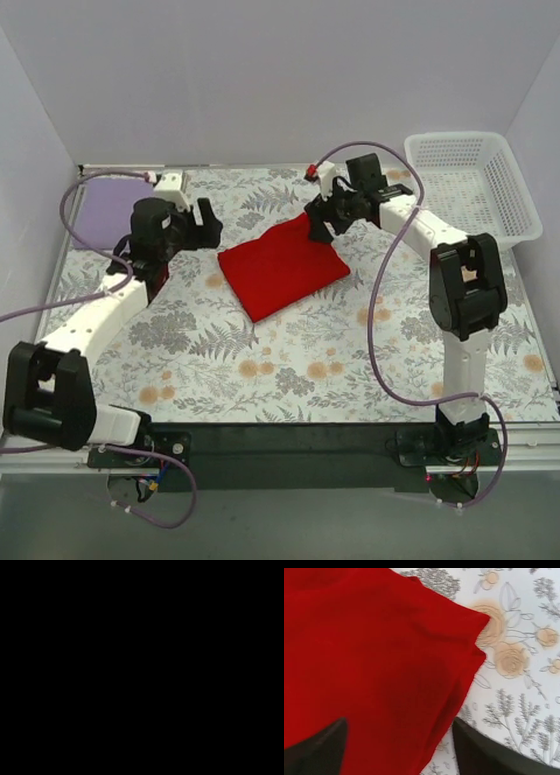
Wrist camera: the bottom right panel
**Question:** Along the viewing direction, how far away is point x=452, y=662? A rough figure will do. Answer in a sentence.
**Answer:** From the viewpoint of this photo, point x=452, y=662 is 22 cm away.

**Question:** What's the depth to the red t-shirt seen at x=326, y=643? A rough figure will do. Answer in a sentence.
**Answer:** Along the camera's viewing axis, the red t-shirt seen at x=326, y=643 is 22 cm out.

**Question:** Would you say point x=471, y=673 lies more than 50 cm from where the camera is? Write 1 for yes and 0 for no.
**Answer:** 0

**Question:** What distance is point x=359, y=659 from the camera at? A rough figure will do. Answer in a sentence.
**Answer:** The distance between the lens and point x=359, y=659 is 22 cm.

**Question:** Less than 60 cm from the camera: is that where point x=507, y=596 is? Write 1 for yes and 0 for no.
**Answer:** 1

